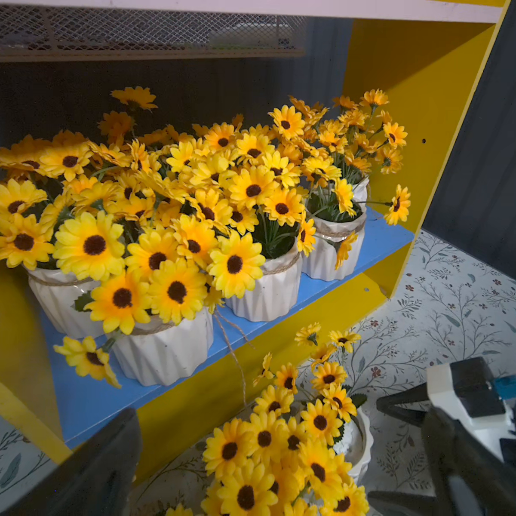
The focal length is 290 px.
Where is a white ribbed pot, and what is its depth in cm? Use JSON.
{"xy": [161, 353], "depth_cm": 23.4}
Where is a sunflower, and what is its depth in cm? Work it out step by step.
Position in the image: (89, 250)
Edge pixels: (55, 244), (124, 246)
Size in the image = sqrt((124 - 55)^2 + (246 - 244)^2) = 69 px
Physical size ≈ 3.8 cm
Depth = focal length * physical size / size in the image = 290 * 3.8 / 69 = 16.0 cm
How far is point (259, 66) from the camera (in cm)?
53.5
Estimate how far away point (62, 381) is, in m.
0.257
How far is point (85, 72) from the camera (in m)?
0.389
